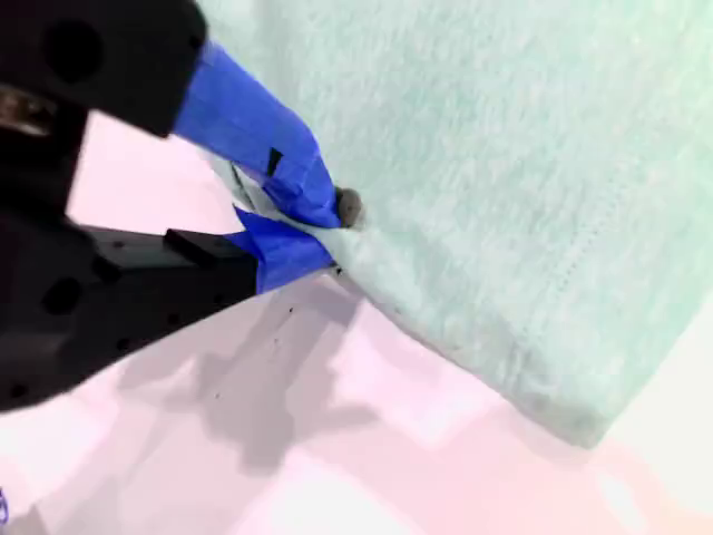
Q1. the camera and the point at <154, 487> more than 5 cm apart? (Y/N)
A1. Y.

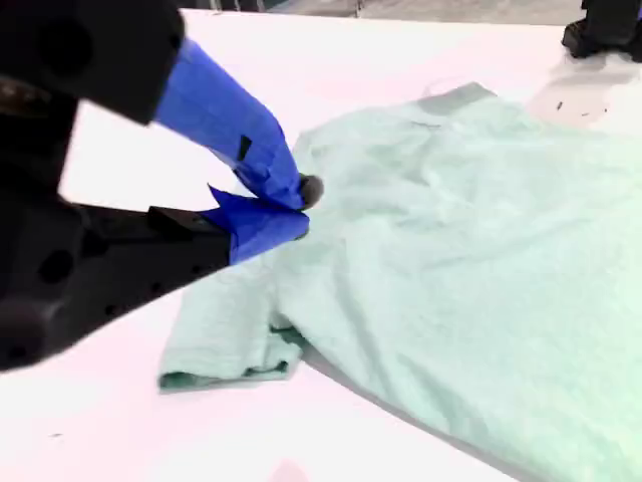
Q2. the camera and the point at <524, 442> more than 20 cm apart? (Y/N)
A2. N.

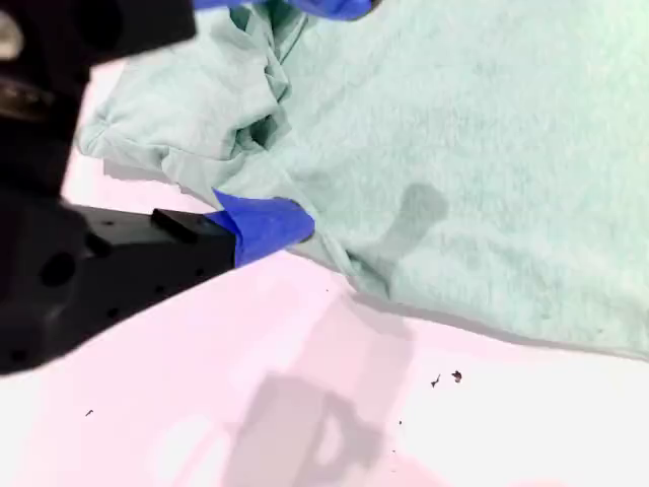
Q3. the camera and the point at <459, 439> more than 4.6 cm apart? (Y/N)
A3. Y.

